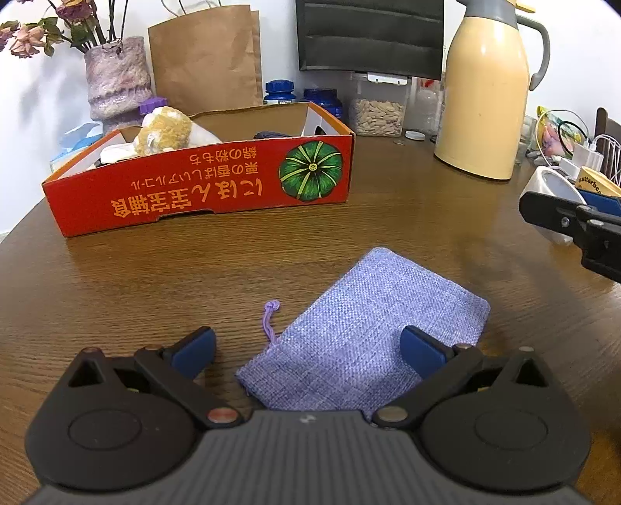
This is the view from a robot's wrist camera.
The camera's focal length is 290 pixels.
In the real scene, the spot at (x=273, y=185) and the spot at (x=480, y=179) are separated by 30.7 cm, point to point.
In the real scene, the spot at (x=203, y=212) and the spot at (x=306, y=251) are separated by 11.6 cm, point to point.
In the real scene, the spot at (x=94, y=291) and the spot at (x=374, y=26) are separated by 53.8 cm, point to point.
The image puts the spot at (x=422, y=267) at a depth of 19.8 cm.
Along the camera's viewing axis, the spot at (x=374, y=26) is 36.5 cm out.
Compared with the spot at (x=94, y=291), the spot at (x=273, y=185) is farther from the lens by 7.4 cm.
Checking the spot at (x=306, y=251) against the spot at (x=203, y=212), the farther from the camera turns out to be the spot at (x=203, y=212).
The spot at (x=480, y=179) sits 36.1 cm from the camera.
